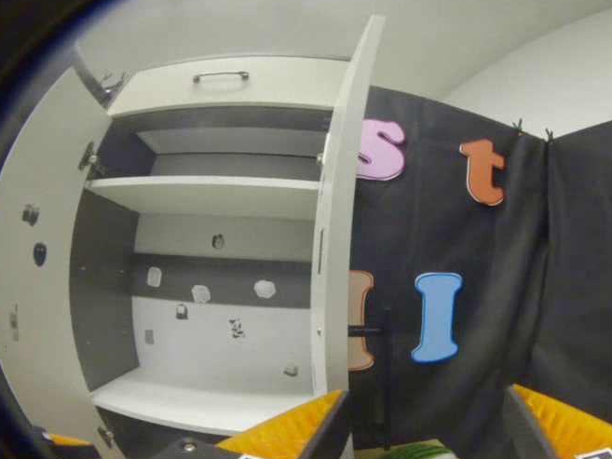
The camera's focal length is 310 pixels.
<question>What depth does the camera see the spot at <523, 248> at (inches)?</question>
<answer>32.0 in</answer>
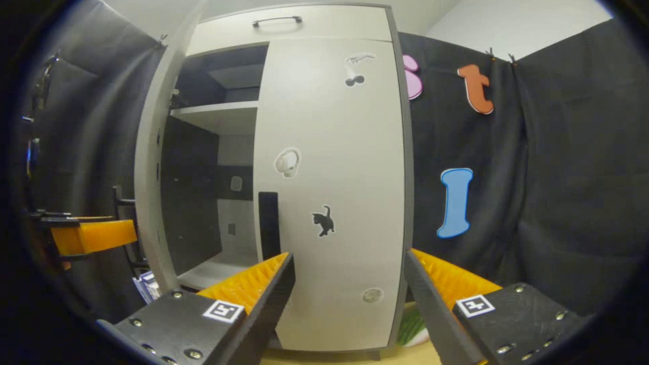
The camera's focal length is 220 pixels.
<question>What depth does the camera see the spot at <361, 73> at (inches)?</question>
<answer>14.1 in</answer>
